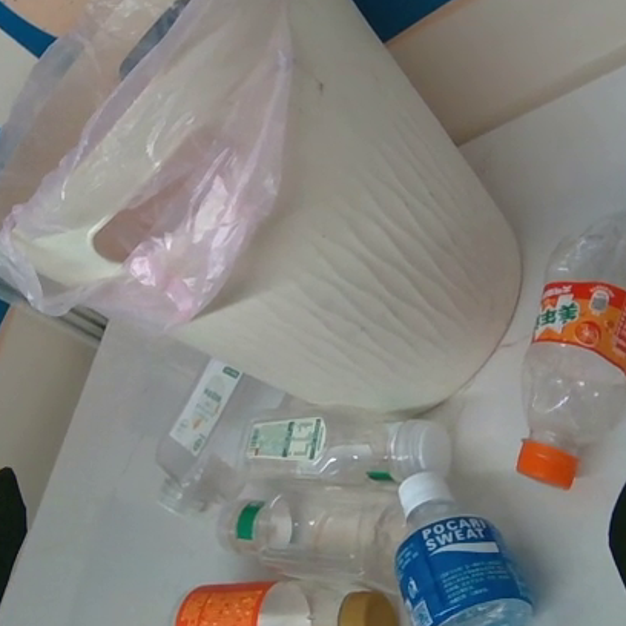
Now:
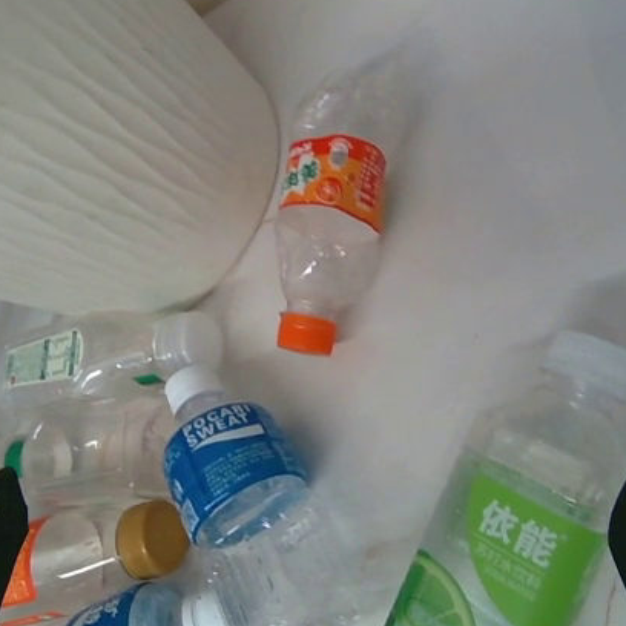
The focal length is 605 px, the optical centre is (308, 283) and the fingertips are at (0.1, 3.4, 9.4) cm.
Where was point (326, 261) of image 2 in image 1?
[576, 398]
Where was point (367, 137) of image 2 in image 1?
out of view
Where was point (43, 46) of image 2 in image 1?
[361, 194]
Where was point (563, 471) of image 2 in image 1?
out of view
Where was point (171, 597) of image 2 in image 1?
out of view
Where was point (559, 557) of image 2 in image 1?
out of view
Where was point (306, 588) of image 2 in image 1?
out of view
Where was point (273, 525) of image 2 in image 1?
out of view
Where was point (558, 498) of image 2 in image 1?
out of view
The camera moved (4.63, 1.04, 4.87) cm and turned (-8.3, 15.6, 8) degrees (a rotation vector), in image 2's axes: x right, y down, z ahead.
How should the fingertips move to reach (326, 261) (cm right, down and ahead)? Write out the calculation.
Same point in image 1: (576, 398)
Lens distortion: small
Corrected for the turn = (576, 398) rotated by (8.3, -15.6, -8) degrees = (400, 280)
Shift in x = 400 - 326 = 74 px
Pixels from centre = 400 - 308 = 92 px
Depth = (focal length * move right - pixels from centre * move ahead) / shift = (605 * 4.63 - 92 * 4.87) / 74 = (2801.15 - 448.04) / 74 = 2353.11 / 74 = 31.8 cm
Right of the camera = (x - centre x) * depth / focal length = (326 - 308) * 31.8 / 605 = 0.9 cm
Down from the camera = (y - centre y) * depth / focal length = (261 - 283) * 31.8 / 605 = -1.2 cm
Offset = (right, down, depth) - fingertips = (0.9, -1.2, 31.8) - (0.1, 3.4, 9.4) = (0.8, -4.6, 22.4) cm
Would the fingertips close on that exact spot? no
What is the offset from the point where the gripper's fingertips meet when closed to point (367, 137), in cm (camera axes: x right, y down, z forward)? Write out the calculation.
Same point in image 1: out of view, so can't triangulate
Depth ~ 31.7 cm
Right of the camera = (x - centre x) * depth / focal length = (367 - 308) * 31.7 / 605 = 3.1 cm
Down from the camera = (y - centre y) * depth / focal length = (137 - 283) * 31.7 / 605 = -7.6 cm
Offset = (right, down, depth) - fingertips = (3.1, -7.6, 31.7) - (0.1, 3.4, 9.4) = (3.0, -11.0, 22.3) cm
Would the fingertips close on that exact spot? no
